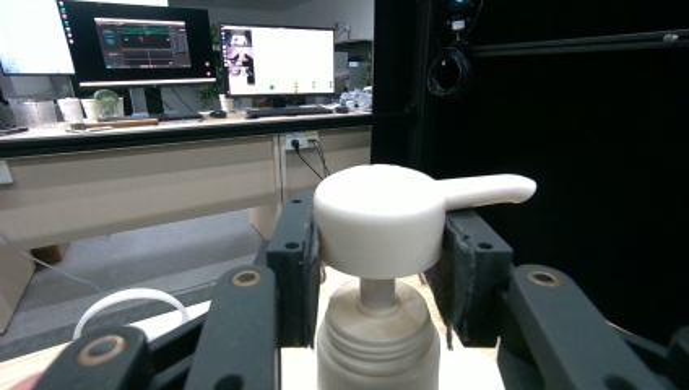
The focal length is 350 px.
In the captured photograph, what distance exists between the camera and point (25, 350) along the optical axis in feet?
4.18

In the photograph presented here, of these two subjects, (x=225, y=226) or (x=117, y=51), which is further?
(x=225, y=226)

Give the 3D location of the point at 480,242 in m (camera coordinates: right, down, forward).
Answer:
(0.031, 0.011, 0.080)

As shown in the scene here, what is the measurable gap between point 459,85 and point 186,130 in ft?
2.98

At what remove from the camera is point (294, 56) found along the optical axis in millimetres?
1804

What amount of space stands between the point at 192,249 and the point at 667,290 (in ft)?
6.68

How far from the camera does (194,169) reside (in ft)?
4.99

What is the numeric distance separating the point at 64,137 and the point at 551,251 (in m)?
1.44

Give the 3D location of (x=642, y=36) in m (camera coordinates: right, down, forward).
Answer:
(0.713, -0.381, 0.837)

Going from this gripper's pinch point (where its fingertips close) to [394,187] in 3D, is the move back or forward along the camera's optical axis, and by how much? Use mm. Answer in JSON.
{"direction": "back", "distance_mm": 22}

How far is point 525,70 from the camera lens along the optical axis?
1.11 meters

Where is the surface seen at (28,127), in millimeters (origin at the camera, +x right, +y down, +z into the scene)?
(-1243, -269, 1376)

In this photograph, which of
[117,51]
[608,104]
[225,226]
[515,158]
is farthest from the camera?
[225,226]

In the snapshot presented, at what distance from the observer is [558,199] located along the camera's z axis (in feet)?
3.60

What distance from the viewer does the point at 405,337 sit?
9.1 cm

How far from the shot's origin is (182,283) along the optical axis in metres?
1.69

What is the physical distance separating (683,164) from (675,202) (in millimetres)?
94

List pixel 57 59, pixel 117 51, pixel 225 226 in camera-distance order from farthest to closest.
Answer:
pixel 57 59 > pixel 225 226 > pixel 117 51

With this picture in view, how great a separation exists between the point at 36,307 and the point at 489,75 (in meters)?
2.04

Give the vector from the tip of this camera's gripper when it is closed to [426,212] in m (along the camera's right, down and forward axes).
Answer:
(0.010, -0.004, -0.029)

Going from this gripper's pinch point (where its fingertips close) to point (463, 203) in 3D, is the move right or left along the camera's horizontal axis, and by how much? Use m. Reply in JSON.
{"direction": "right", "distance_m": 0.023}

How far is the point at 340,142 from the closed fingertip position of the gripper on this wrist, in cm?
170.2

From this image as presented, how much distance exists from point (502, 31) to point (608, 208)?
2.084ft

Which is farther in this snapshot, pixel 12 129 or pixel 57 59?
pixel 57 59

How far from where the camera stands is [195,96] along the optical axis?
10.644 ft

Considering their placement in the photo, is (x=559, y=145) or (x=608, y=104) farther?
(x=559, y=145)

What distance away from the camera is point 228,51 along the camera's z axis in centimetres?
168.0
